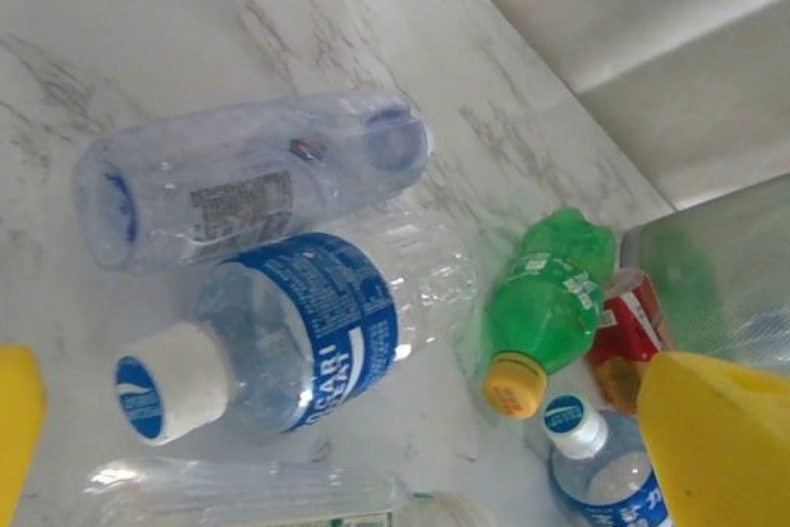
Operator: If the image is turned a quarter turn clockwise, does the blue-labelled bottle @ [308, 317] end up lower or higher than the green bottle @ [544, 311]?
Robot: higher
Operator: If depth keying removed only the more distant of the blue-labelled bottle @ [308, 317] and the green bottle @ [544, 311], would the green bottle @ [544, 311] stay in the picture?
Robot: no
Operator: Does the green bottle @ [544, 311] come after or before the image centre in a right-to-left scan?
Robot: before
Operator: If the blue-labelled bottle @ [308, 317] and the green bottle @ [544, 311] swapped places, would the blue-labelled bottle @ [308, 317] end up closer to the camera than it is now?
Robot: no
